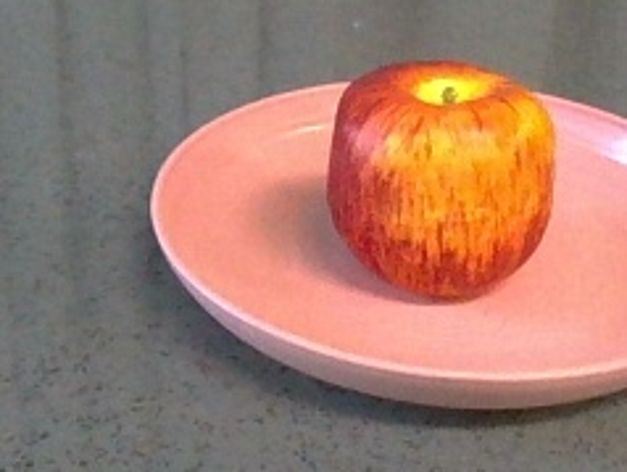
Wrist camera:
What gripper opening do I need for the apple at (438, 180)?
6.6 centimeters.

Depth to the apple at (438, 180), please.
29.7 centimeters.

